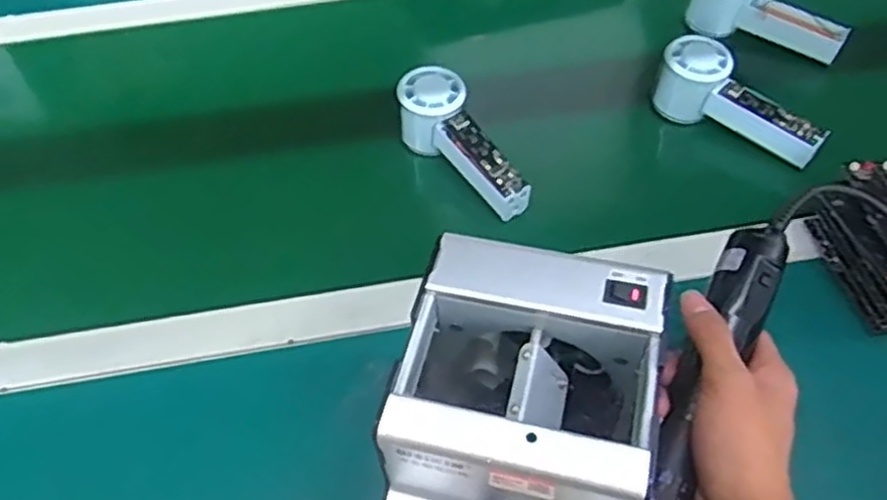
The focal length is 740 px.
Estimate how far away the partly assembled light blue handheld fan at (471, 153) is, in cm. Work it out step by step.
Opposite edges: (408, 70), (505, 221)
Real size ≈ 15.2 cm
Size in the image = √((505 - 408)² + (221 - 70)²) = 179 px
Depth = focal length · real size / size in the image = 740 · 15.2 / 179 = 62.8 cm
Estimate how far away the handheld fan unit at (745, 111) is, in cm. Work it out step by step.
Opposite edges: (660, 68), (829, 131)
Real size ≈ 15.9 cm
Size in the image = √((829 - 660)² + (131 - 68)²) = 180 px
Depth = focal length · real size / size in the image = 740 · 15.9 / 180 = 65.4 cm
